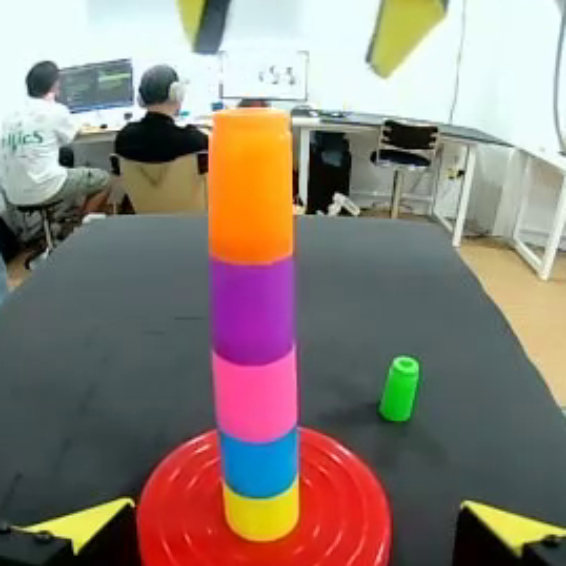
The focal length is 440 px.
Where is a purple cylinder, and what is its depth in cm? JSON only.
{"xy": [249, 295], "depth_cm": 17.1}
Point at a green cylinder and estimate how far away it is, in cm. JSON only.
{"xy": [405, 373], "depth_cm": 35.0}
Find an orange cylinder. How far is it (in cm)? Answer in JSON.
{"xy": [249, 184], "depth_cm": 15.4}
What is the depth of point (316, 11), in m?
2.486
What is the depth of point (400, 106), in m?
2.845
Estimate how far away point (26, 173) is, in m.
1.853
